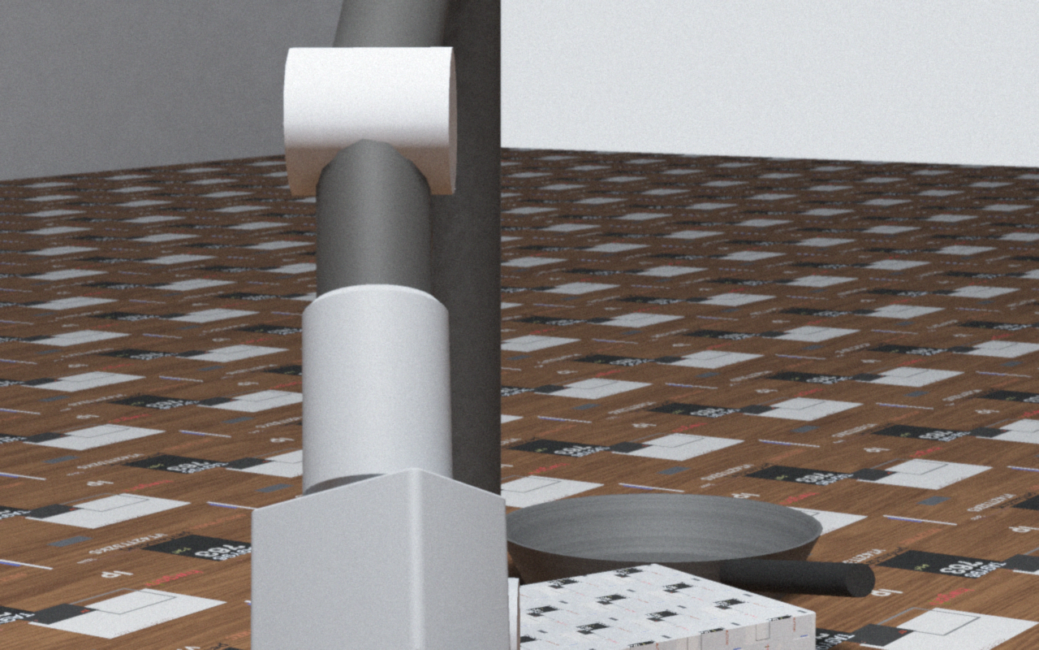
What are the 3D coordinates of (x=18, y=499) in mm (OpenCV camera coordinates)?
(-434, 151, 2219)

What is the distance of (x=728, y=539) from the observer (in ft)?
6.450

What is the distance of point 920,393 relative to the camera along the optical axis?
2.755 metres

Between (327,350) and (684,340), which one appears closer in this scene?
(327,350)

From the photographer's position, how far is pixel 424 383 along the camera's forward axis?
0.844 m

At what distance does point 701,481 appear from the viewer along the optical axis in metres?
2.280

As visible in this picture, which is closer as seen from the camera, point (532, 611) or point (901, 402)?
point (532, 611)

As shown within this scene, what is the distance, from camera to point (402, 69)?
877 mm

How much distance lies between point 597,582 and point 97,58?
4.620m

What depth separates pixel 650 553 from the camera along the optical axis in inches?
77.74

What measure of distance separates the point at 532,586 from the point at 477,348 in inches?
18.85

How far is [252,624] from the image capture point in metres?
0.835

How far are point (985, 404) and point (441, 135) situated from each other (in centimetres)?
189.0

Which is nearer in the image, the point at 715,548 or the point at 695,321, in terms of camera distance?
the point at 715,548

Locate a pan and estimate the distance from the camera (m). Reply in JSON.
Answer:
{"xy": [679, 540], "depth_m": 1.980}

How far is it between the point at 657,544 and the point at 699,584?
346 millimetres

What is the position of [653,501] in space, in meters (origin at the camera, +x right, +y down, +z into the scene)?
(0.104, 0.137, 1.995)

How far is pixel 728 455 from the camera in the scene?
2.404 meters
